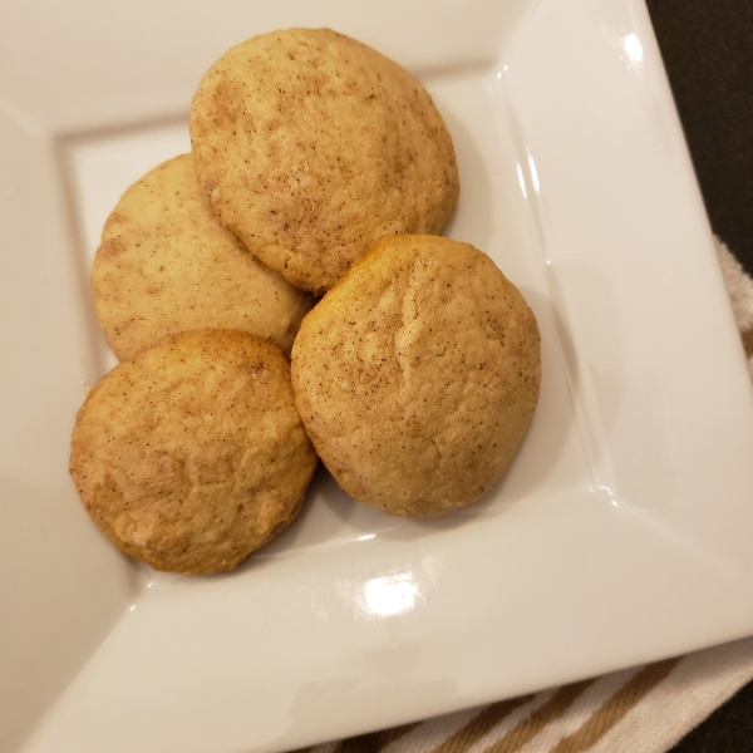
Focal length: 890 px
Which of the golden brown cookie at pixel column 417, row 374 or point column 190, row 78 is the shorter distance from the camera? The golden brown cookie at pixel column 417, row 374 is in front.
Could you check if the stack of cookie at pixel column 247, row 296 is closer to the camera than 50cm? Yes
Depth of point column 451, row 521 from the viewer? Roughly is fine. 25cm from the camera.
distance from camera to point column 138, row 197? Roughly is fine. Somewhere near 25cm.
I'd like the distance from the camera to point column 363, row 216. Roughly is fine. Somewhere near 23cm.
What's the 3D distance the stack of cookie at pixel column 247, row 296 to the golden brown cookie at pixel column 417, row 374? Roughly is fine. Around 5cm, point to point.
